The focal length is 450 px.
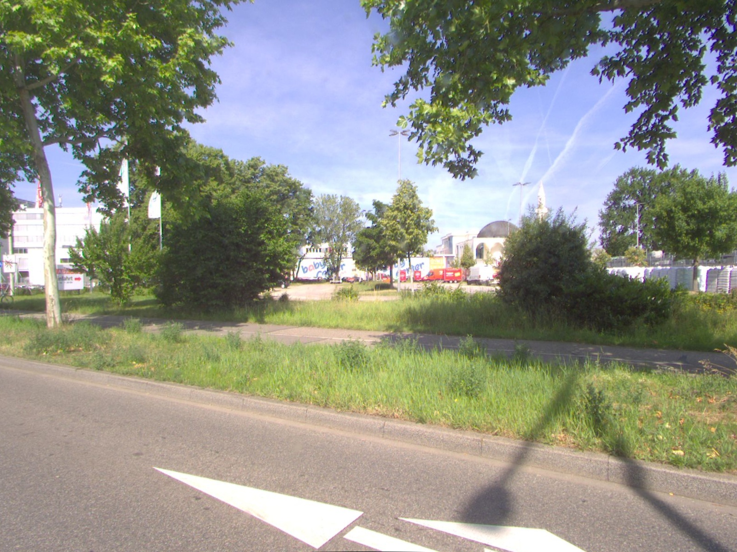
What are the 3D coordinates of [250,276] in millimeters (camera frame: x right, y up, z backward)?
(-4885, -37, -18700)

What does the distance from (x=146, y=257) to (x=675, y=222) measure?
31.4 meters

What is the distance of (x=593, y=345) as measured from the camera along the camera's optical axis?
10638mm

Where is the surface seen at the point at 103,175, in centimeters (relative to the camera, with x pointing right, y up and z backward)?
(-885, 323, -1510)

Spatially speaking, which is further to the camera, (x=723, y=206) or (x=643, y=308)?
(x=723, y=206)

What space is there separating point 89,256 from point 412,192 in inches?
681

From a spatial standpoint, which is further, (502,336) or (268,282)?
(268,282)

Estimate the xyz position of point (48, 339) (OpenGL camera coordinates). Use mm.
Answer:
(-6787, -1295, -9513)

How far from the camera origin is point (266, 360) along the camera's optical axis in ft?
24.4

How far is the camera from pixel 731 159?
25.0 feet

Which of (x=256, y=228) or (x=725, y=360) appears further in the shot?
(x=256, y=228)

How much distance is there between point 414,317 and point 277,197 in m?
67.2

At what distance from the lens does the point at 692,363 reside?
843 cm

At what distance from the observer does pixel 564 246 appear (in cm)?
1259

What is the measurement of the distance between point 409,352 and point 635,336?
684 cm

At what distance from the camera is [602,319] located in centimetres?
1170

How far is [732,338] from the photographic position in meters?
9.84

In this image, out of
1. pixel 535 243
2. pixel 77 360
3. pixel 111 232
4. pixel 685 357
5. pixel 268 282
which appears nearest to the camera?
pixel 77 360

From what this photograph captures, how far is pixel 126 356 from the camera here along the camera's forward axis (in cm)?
828

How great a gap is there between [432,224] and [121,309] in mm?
15831

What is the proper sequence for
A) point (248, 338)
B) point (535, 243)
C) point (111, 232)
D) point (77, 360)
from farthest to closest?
point (111, 232), point (535, 243), point (248, 338), point (77, 360)

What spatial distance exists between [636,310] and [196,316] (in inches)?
608

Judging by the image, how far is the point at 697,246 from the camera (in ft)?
91.0
